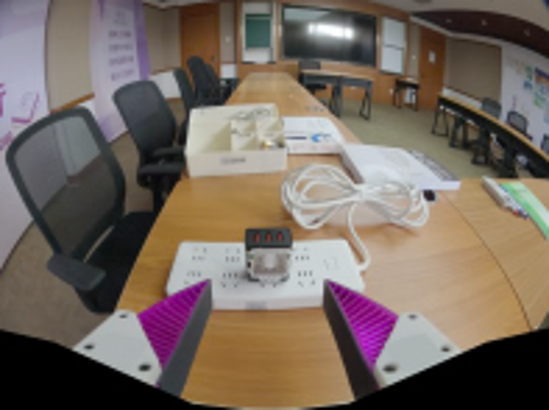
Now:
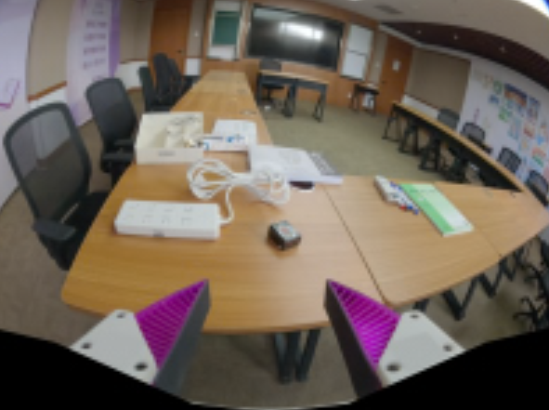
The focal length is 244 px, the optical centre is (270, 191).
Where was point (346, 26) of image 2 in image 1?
[379, 20]
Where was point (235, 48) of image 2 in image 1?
[270, 51]
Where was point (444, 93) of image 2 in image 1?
[481, 82]
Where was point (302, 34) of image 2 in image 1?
[336, 32]
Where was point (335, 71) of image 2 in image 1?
[375, 67]
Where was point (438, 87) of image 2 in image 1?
[475, 77]
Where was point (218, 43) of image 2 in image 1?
[252, 47]
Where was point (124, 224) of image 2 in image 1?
hidden
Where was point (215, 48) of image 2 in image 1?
[250, 53]
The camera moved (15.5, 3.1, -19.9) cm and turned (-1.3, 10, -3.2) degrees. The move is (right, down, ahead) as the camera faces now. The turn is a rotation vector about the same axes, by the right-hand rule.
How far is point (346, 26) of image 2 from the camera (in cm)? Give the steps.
In image 1: (379, 20)
Lens distortion: too large to triangulate
Estimated depth ≈ 472.3 cm
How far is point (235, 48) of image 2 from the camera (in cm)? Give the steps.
In image 1: (270, 51)
Lens distortion: too large to triangulate
Estimated depth ≈ 476.4 cm
